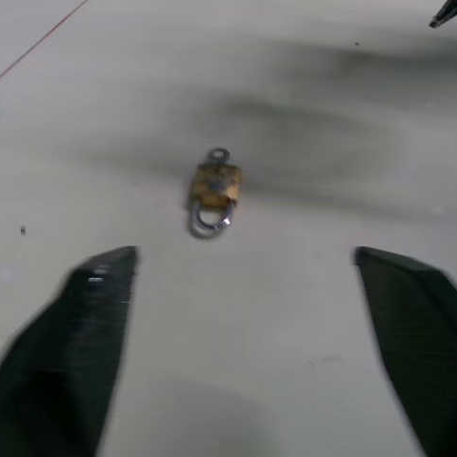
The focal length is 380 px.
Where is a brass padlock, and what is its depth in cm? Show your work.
Pixel: (216, 181)
Endpoints: (192, 184), (238, 196)
Size in pixels = √((238 - 192)² + (196 - 184)²) = 48 px
True size ≈ 2.4 cm
Distance from the camera = focal length × true size / size in pixels = 380 × 2.4 / 48 = 19.0 cm
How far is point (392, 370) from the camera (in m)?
0.081
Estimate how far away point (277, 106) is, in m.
0.239
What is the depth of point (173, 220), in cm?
18.4
